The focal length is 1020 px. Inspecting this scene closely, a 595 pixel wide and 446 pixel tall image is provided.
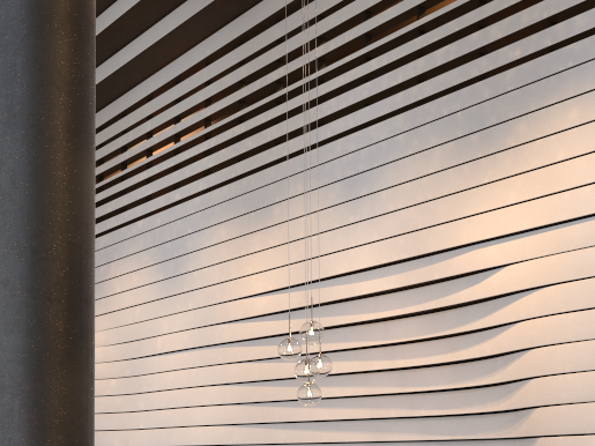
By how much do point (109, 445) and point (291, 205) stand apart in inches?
143

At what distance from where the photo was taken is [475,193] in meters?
6.66

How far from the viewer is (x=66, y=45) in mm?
3615

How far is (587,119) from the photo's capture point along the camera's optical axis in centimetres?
600

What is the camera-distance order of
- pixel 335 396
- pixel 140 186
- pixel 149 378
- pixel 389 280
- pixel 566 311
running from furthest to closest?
1. pixel 140 186
2. pixel 149 378
3. pixel 335 396
4. pixel 389 280
5. pixel 566 311

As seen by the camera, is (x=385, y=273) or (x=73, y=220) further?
(x=385, y=273)

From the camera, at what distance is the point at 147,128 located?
35.5 ft

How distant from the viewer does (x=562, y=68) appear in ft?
20.4

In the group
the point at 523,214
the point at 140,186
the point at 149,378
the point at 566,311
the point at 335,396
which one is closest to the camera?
the point at 566,311

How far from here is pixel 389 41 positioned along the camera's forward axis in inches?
301

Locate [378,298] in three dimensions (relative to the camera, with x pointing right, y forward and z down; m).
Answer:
(0.60, 7.53, 0.56)

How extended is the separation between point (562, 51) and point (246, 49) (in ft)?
12.4

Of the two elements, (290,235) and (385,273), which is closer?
(385,273)

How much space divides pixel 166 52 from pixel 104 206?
1.95m

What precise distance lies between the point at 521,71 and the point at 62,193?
149 inches

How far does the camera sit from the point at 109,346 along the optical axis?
10695 mm

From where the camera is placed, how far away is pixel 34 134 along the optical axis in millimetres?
3502

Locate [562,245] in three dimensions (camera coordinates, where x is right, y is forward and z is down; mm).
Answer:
(1567, 6045, 132)

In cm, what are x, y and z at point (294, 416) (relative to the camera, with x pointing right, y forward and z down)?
(-3, 835, 160)

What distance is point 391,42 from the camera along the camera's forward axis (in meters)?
7.67

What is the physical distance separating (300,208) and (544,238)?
2544 mm

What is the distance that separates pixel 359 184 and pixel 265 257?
4.27ft

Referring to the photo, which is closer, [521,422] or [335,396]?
[521,422]
